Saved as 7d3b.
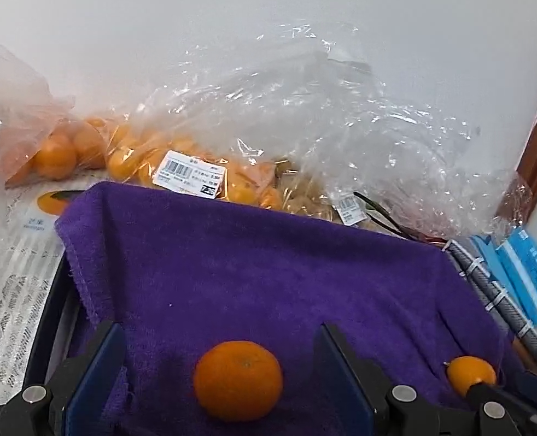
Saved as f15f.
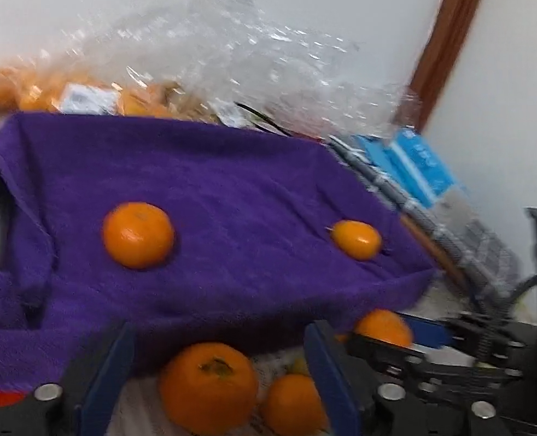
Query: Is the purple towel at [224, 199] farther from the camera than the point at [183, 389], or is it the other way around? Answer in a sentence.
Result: Between the purple towel at [224, 199] and the point at [183, 389], the one lying at greater depth is the purple towel at [224, 199].
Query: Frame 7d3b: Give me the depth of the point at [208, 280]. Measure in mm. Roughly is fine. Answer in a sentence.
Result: In camera coordinates, the point at [208, 280] has a depth of 213 millimetres.
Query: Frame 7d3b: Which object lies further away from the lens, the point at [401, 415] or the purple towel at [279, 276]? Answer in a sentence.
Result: Depth comparison of the point at [401, 415] and the purple towel at [279, 276]: the farther is the purple towel at [279, 276].
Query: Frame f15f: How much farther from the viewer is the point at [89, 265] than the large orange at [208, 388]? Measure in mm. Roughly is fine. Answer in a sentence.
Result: Along the optical axis, the point at [89, 265] is offset behind the large orange at [208, 388] by 50 millimetres.
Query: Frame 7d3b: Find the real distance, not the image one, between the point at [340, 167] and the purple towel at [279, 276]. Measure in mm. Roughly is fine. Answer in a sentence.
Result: In the real scene, the point at [340, 167] and the purple towel at [279, 276] are separated by 171 millimetres, point to point.
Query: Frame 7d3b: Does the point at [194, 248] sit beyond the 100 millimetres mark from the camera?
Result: Yes
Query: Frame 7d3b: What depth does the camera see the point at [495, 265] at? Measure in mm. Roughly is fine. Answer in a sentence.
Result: The point at [495, 265] lies at roughly 344 millimetres from the camera.
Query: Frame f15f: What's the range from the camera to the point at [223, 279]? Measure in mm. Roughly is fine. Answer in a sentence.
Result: The camera is separated from the point at [223, 279] by 204 millimetres.
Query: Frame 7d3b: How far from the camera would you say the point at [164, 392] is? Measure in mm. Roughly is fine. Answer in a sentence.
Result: Along the camera's viewing axis, the point at [164, 392] is 135 millimetres out.
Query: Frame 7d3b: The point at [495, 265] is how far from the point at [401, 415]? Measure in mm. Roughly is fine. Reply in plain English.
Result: Straight-line distance, the point at [401, 415] to the point at [495, 265]: 375 millimetres.
